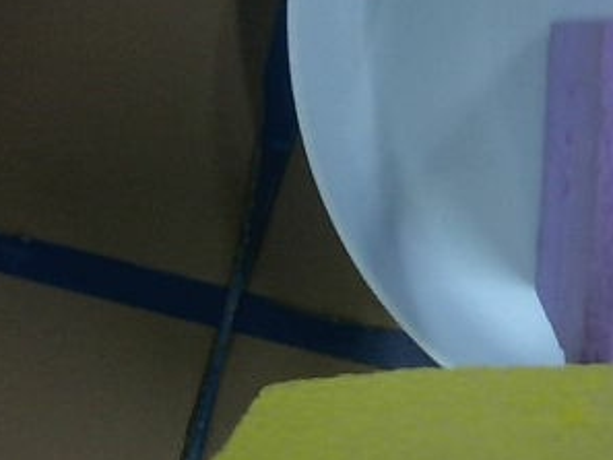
> what is distance of the light blue plate located at 426,60 to the camera
~8.4 in
> From the camera, how far is pixel 399,137?
~8.5 in
> From where this photo was taken, how far away is pixel 226,287?
~9.2 in
> In this photo, does pixel 461,34 lie less than 3.9 in from the point the shot was taken from? (yes/no)
No
> What's the depth to pixel 320,230?
~9.0 in
